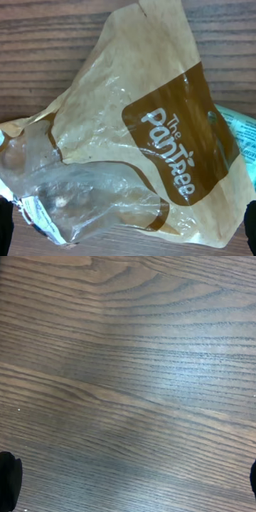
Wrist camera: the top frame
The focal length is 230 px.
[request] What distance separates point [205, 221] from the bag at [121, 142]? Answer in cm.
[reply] 7.3
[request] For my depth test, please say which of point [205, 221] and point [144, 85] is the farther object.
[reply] point [205, 221]
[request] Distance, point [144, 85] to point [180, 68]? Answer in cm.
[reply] 2.2
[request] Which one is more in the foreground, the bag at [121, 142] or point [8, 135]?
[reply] bag at [121, 142]
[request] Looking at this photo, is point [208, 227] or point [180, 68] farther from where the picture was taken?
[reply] point [208, 227]
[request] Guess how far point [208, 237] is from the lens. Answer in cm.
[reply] 14.6
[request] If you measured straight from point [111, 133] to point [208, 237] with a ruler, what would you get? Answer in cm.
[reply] 9.2
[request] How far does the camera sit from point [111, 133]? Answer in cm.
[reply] 12.9
